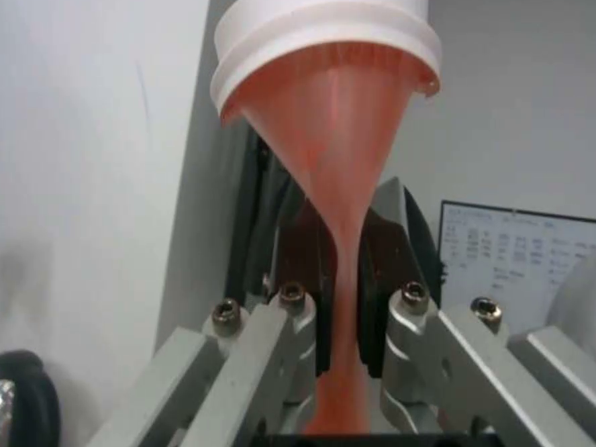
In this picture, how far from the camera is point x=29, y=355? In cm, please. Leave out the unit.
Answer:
63.3
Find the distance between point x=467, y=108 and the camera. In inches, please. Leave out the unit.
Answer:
100.9
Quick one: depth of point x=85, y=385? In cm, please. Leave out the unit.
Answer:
69.1
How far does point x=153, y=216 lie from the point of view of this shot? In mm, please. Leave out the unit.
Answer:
682
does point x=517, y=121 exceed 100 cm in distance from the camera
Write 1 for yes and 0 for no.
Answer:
1
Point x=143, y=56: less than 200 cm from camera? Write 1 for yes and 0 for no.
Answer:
1
